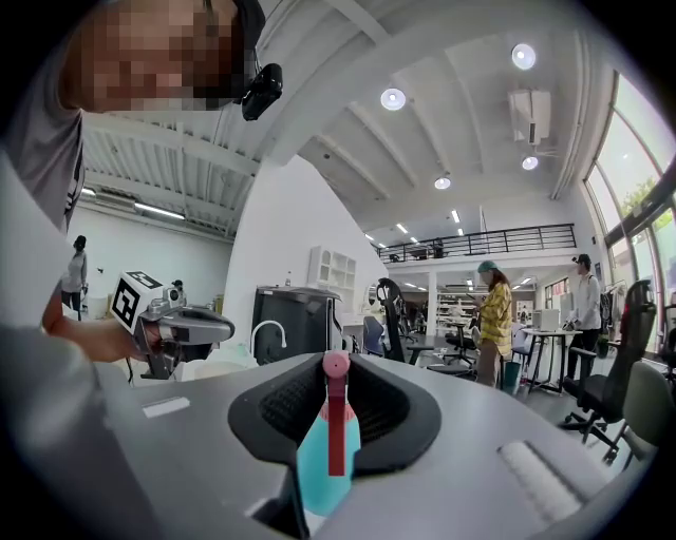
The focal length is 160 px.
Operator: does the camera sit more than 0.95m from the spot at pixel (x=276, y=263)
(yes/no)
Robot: yes
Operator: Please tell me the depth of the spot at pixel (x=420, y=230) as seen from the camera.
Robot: Roughly 7.81m from the viewpoint.
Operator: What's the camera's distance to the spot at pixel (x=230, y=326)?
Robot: Roughly 0.21m from the viewpoint.
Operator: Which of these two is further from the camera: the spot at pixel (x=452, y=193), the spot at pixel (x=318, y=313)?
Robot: The more distant is the spot at pixel (x=452, y=193).
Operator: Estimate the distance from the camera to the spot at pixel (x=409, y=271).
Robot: Estimated at 5.82m.
